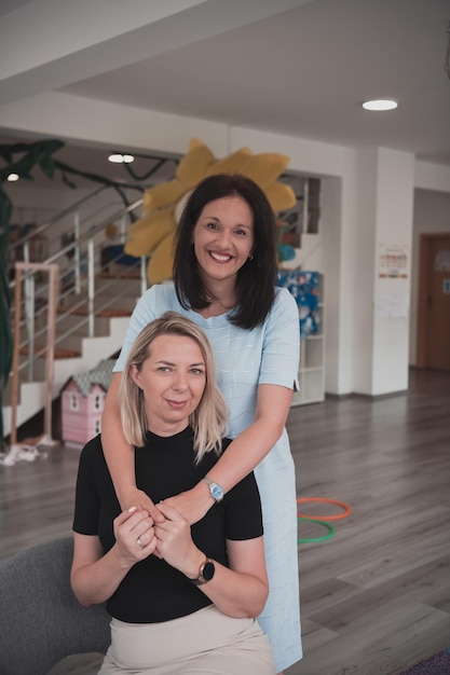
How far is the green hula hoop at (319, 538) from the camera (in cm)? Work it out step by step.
Endpoints: (299, 537), (332, 537)
Real span ≈ 16.6 cm
Span in the image = 332 − 299 = 33 px
Focal length ≈ 730 px
Distance from the camera = focal length × real span ÷ span in the image = 730 × 16.6 ÷ 33 = 367.2 cm
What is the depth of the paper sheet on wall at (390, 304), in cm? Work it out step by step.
Endpoints: (375, 304), (408, 304)
Real span ≈ 34.8 cm
Span in the image = 408 − 375 = 33 px
Distance from the camera = focal length × real span ÷ span in the image = 730 × 34.8 ÷ 33 = 769.8 cm
